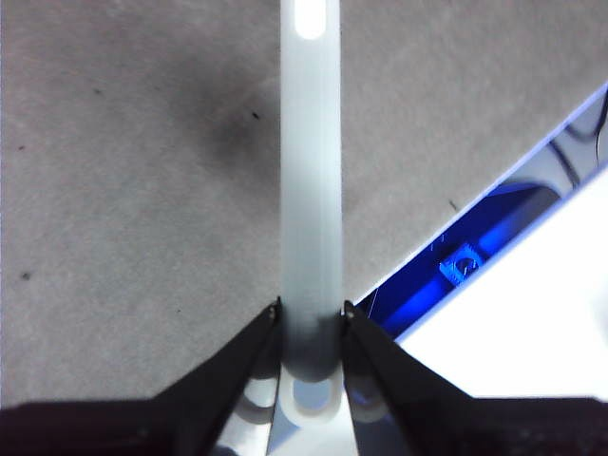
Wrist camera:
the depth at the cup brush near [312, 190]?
Approx. 113 mm
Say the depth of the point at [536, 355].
Approx. 298 mm
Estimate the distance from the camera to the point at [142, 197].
Approx. 323 mm
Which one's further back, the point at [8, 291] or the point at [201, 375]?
The point at [8, 291]
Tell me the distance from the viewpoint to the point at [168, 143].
Approx. 325 mm
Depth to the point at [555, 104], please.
Approx. 309 mm
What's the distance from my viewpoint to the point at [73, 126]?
Approx. 332 mm
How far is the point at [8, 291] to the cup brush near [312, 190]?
Approx. 316 mm
